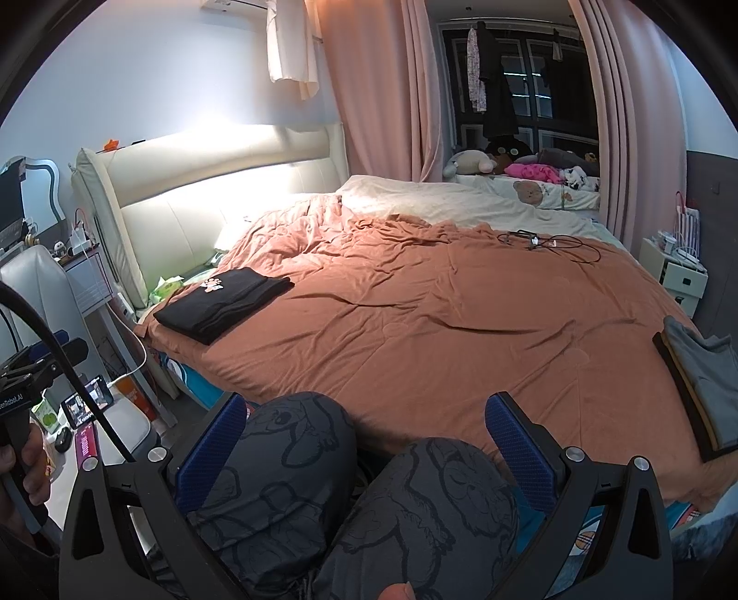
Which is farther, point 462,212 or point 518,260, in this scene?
point 462,212

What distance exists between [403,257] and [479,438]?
0.598m

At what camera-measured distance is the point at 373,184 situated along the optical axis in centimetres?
132.7

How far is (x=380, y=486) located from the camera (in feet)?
0.806

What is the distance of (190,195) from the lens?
938 mm

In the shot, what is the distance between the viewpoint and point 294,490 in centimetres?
23.3

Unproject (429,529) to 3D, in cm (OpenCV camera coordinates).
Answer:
(5.2, 17.4, 18.2)

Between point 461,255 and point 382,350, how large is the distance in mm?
438

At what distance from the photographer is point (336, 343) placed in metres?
0.499

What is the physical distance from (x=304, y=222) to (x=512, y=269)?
754mm

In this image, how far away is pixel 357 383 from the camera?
0.412m

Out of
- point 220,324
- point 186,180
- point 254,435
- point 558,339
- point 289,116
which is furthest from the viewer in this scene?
point 289,116

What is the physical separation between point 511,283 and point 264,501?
61.6 centimetres

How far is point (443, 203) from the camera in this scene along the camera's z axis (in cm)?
112.4

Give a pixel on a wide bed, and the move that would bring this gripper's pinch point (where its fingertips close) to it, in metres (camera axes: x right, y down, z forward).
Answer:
(415, 323), offset (0.092, -0.014, 0.392)

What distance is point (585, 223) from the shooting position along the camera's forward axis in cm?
96.6

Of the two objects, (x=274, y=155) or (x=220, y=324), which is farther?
(x=274, y=155)

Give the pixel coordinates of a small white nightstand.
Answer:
(678, 273)

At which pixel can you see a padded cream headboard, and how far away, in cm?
(222, 194), 105.2 cm

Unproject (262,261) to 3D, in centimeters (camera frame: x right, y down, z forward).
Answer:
(-34.6, -16.9, 94.4)
